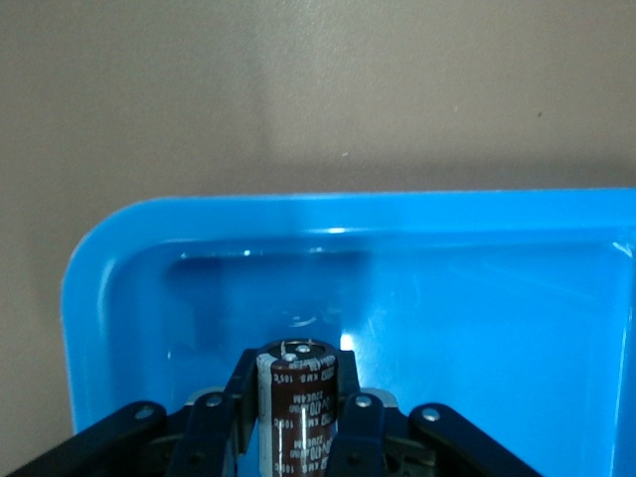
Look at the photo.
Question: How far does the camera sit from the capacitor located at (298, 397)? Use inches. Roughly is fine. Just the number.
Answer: 5

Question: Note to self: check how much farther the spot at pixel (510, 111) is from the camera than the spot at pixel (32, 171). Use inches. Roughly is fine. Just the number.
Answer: 1

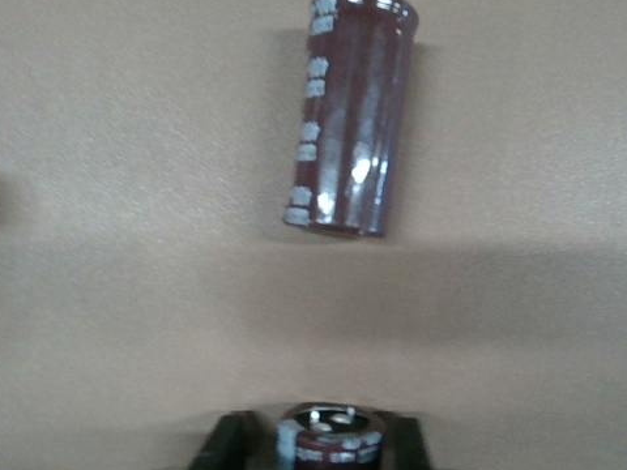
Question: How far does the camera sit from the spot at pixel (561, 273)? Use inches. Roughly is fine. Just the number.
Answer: 6

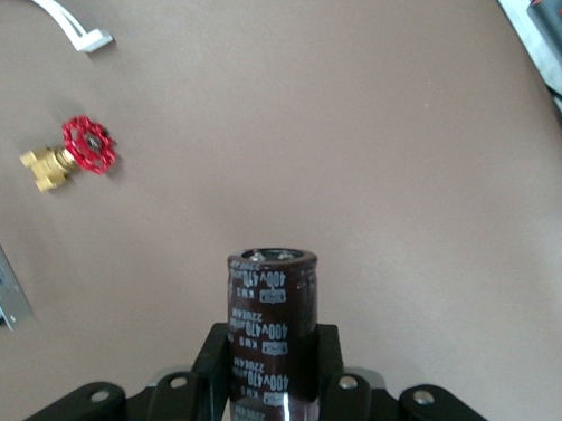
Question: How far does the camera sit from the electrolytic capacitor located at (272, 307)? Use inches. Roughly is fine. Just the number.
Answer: 5

